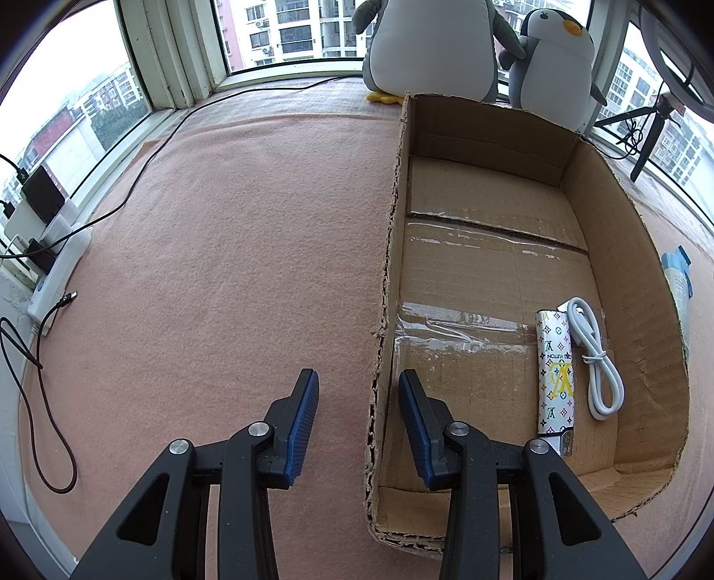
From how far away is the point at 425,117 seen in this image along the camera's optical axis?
0.587ft

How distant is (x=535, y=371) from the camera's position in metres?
0.128

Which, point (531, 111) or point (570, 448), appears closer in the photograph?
point (570, 448)

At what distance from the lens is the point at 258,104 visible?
30.3 cm

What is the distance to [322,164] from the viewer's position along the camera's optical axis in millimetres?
214

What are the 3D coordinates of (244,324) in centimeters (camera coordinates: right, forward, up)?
(-6.6, 15.0, -1.2)

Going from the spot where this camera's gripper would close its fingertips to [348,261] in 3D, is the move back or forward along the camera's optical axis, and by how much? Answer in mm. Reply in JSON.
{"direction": "forward", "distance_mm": 37}

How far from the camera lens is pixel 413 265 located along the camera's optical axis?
0.530 ft

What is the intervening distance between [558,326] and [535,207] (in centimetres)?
11.7

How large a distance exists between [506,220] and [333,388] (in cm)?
16.6

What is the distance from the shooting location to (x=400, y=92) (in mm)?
264

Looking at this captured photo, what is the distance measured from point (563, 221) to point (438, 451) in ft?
0.706

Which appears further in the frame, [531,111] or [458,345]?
[531,111]

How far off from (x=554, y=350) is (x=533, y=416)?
0.122ft

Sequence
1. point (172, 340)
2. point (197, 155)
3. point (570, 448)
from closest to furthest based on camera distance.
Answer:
point (570, 448) < point (172, 340) < point (197, 155)

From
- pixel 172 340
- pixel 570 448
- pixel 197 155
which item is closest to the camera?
pixel 570 448

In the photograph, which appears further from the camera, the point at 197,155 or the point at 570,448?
the point at 197,155

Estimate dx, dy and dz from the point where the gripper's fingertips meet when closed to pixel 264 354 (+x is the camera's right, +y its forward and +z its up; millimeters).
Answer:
(-51, 12, 8)

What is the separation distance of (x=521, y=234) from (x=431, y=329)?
0.106 meters

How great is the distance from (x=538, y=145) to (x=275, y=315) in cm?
25.1

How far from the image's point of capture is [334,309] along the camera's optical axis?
0.153m

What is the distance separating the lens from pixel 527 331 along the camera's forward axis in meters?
0.139

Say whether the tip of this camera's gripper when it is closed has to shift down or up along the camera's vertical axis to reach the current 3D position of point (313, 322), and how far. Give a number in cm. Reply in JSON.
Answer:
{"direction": "up", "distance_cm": 2.5}

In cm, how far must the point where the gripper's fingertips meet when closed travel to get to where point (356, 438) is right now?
3.1

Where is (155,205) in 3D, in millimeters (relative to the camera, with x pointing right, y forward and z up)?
(-201, 206, 99)

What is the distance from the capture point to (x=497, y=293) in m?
0.151

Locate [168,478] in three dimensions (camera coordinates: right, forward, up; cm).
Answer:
(-5.5, 5.3, -5.0)
